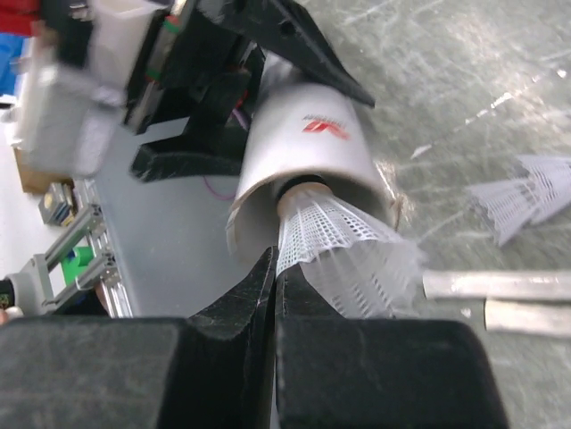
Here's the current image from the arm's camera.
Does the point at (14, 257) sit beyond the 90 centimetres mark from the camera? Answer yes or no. Yes.
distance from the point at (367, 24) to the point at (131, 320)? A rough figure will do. Roughly 47 centimetres.
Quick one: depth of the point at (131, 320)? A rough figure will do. Roughly 3 centimetres.
